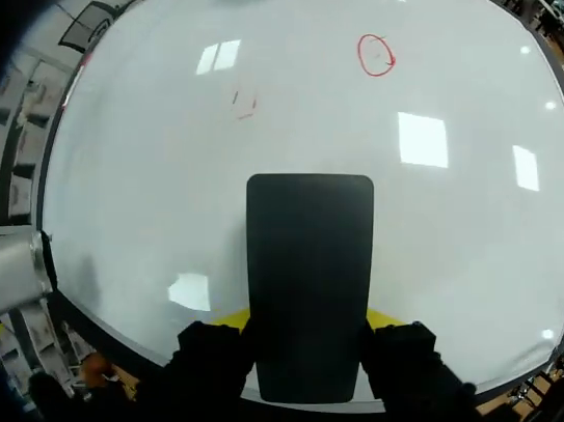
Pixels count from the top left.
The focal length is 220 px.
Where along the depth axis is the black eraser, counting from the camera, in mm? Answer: 80 mm
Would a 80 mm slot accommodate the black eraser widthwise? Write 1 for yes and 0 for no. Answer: 1
